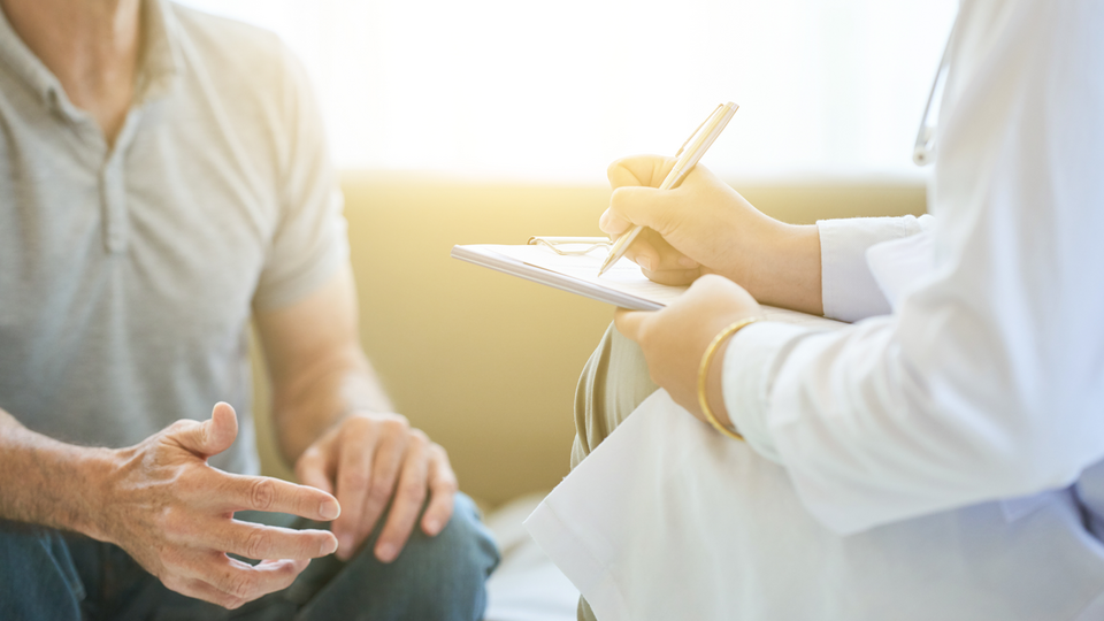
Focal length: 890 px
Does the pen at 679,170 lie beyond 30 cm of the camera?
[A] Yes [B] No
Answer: [A]
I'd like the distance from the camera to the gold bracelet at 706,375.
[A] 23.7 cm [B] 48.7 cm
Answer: [B]
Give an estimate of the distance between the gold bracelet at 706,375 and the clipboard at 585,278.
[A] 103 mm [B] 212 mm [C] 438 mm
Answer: [A]
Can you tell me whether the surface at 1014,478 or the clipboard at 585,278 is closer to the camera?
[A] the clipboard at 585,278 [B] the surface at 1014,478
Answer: [B]
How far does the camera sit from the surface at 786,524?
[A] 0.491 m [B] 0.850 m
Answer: [A]
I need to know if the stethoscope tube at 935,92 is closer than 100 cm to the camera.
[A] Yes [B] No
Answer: [A]
